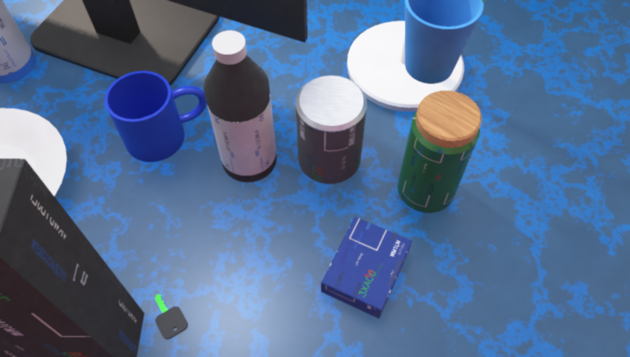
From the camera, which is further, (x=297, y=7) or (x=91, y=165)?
(x=91, y=165)

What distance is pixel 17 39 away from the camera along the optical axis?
72.0cm

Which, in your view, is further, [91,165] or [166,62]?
[166,62]

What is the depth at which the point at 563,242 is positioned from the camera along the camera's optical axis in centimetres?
62.7

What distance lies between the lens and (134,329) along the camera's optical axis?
554mm

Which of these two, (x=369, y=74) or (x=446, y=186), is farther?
(x=369, y=74)

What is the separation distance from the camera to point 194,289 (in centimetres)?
59.8

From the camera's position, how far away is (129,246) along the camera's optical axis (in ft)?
2.049

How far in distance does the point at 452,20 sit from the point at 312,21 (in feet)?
0.914

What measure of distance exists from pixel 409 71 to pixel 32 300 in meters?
0.402

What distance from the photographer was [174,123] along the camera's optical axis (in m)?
0.660

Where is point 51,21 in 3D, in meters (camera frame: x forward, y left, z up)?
(0.793, 0.364, 0.216)

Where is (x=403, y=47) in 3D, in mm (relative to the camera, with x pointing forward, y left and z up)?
(724, -112, 165)

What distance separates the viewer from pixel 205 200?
0.655m

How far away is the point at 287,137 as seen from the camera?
0.701m

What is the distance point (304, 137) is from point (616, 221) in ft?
1.183

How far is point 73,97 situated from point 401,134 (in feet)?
1.374
